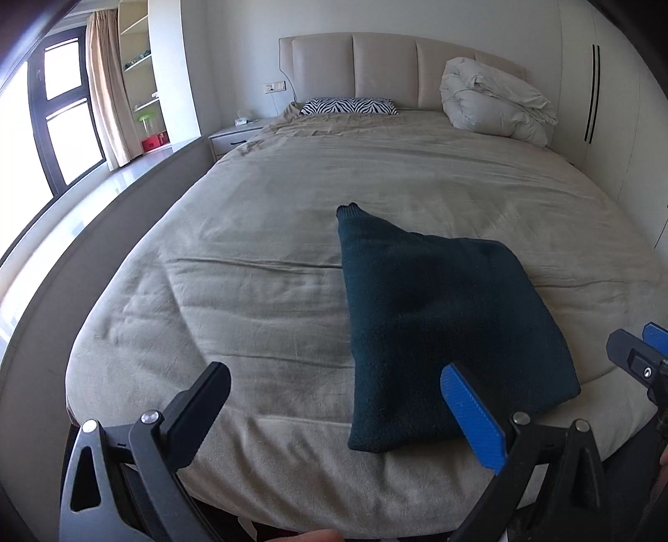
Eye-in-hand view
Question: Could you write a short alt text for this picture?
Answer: Robot grippers facing a folded dark teal textile on a beige-covered bed in a bright bedroom.

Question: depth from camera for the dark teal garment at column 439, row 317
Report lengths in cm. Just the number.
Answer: 22.3

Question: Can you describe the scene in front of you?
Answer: I'm looking at a bedroom with a large bed, a padded headboard and a window along the left side. A piece of dark fabric lies folded near the foot of the bed, and some bedding is bundled up by the headboard. Gripper jaws reach in from the bottom and right edges of the view.

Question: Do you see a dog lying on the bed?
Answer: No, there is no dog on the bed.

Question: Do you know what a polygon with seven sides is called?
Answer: A heptagon

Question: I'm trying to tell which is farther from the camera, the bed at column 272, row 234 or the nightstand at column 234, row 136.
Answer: nightstand

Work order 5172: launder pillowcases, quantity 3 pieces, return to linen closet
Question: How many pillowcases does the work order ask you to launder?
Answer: 3 pieces

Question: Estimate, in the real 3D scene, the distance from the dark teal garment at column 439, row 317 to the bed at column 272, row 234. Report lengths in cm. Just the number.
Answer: 27.5

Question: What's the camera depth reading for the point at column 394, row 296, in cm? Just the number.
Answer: 23.8

